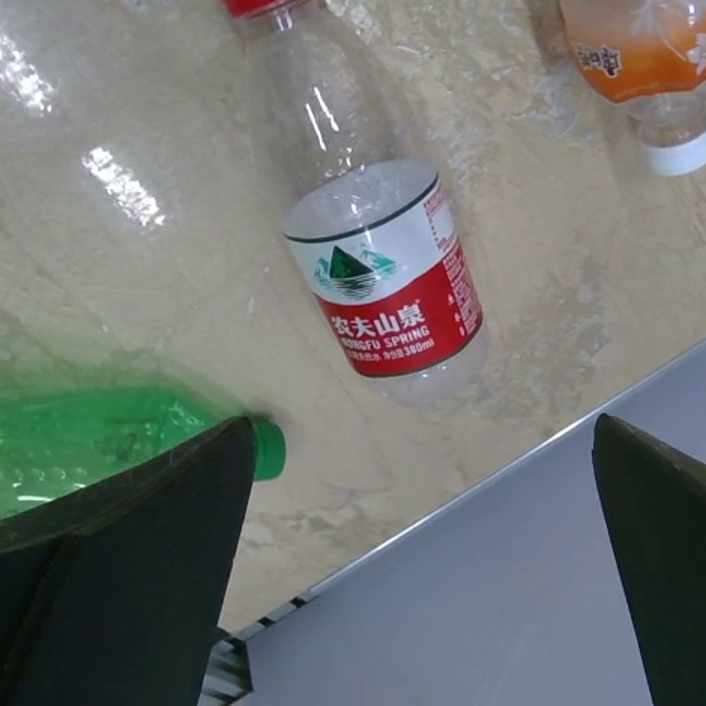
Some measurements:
> If the orange bottle at column 654, row 45 were moved across to the opposite side of the gripper, which way would it go in the image, left or right?
left
> If the arms must not cross, with one working from the image's left and the other from its right, which object goes to the right arm, the green bottle at column 11, row 454 or the orange bottle at column 654, row 45?
the orange bottle
